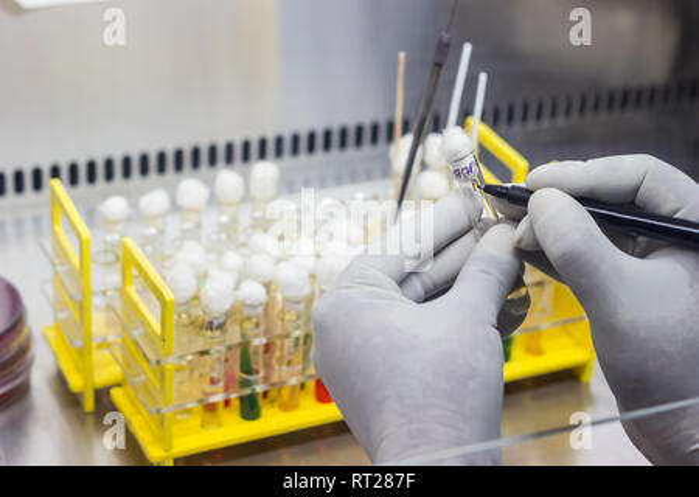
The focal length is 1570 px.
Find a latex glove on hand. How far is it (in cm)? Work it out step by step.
Location: (420, 342)
Opposite edges: (379, 460), (466, 202)
Size in pixels = √((466 - 379)² + (460 - 202)²) = 272 px
Actual size ≈ 13.9 cm
Depth = focal length × actual size / size in pixels = 1570 × 13.9 / 272 = 80.2 cm
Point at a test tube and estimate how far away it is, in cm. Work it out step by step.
Location: (184, 331)
Opposite edges: (184, 266), (185, 417)
Size in pixels = √((185 - 184)² + (417 - 266)²) = 151 px
Actual size ≈ 10.6 cm
Depth = focal length × actual size / size in pixels = 1570 × 10.6 / 151 = 110.2 cm
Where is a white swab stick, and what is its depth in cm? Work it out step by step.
Location: (399, 97)
Opposite edges: (396, 145), (403, 52)
Size in pixels = √((403 - 396)² + (145 - 52)²) = 93 px
Actual size ≈ 7.3 cm
Depth = focal length × actual size / size in pixels = 1570 × 7.3 / 93 = 123.2 cm
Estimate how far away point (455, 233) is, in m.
0.878
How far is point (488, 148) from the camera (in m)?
1.254
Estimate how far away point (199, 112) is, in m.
1.306
